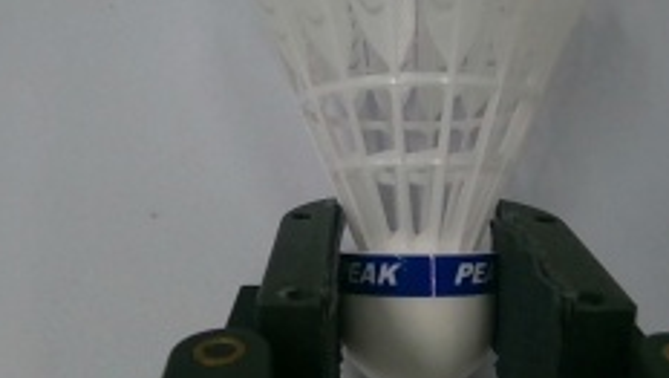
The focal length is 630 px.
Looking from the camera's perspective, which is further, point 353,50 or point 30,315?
point 30,315

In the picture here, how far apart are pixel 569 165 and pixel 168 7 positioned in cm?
9.4

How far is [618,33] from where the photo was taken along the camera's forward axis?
13.4cm

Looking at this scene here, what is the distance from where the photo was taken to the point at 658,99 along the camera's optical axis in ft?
0.422

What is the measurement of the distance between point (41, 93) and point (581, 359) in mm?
122

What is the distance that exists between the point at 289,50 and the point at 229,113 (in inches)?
1.85

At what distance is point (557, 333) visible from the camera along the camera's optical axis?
0.069 m

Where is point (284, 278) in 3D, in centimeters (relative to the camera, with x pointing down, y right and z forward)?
(1.1, -0.6, 7.7)

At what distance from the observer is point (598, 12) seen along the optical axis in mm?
136

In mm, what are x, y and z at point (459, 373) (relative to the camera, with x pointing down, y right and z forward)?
(26, 18, 87)

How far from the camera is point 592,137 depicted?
0.417 feet

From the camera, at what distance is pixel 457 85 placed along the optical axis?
0.082 metres

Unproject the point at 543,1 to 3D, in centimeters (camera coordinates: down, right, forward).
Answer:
(-2.5, 2.8, 8.3)

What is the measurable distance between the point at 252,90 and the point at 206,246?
0.035 metres

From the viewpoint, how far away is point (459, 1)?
0.264ft

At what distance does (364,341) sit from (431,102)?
34 mm

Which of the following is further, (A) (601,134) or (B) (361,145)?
(A) (601,134)

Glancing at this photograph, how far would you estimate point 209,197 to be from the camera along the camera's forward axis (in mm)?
129

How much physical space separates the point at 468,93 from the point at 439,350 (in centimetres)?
3.5

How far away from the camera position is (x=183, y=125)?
134 millimetres

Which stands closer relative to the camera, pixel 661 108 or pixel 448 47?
pixel 448 47
